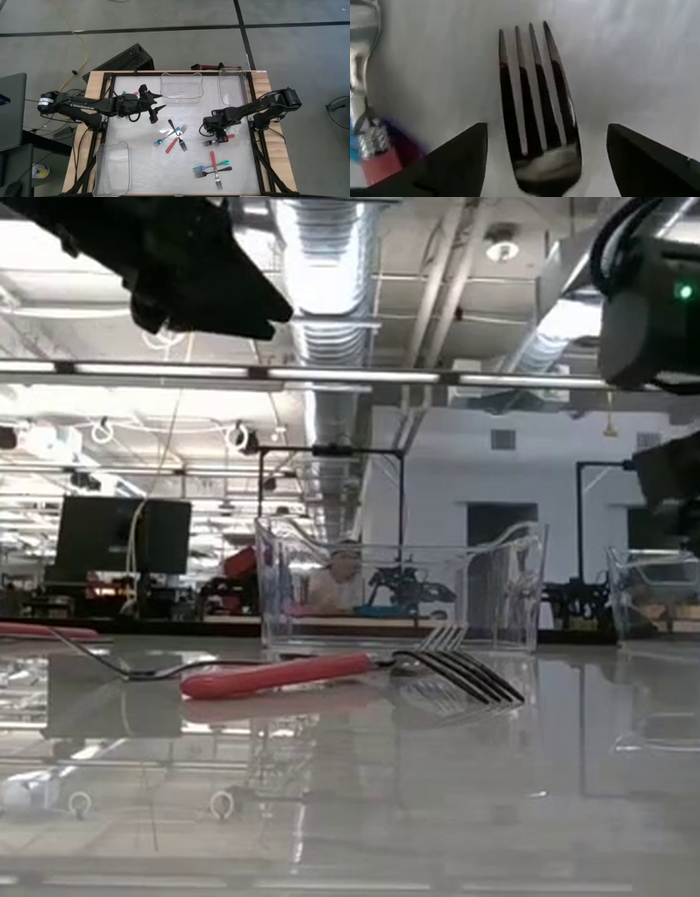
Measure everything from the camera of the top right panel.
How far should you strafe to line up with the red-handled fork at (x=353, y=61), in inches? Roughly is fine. 3 in to the left
